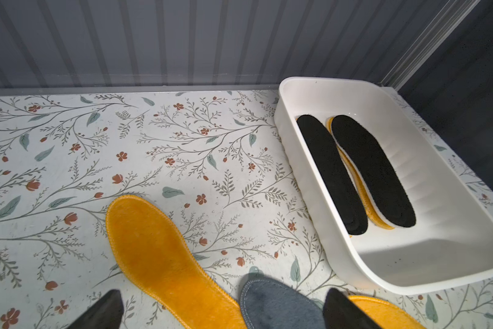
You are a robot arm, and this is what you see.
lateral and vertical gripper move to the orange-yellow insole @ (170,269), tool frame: 2.5 inches left; 4.4 inches down
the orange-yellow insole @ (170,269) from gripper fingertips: 6.8 inches
